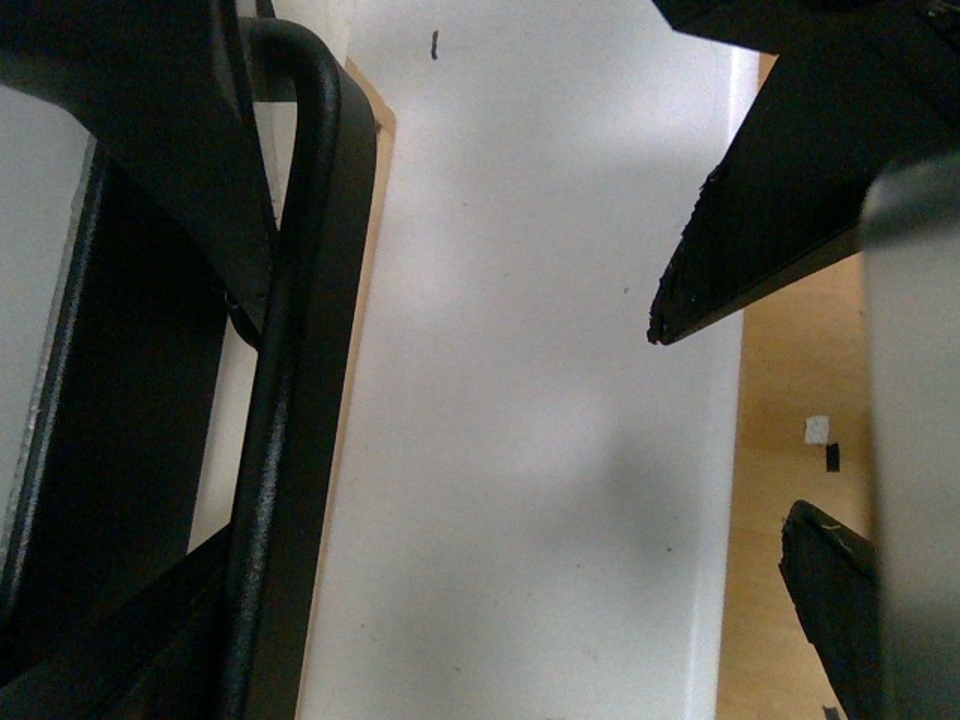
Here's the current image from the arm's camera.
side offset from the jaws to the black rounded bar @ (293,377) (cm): left 3.4
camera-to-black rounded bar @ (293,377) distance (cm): 8.0
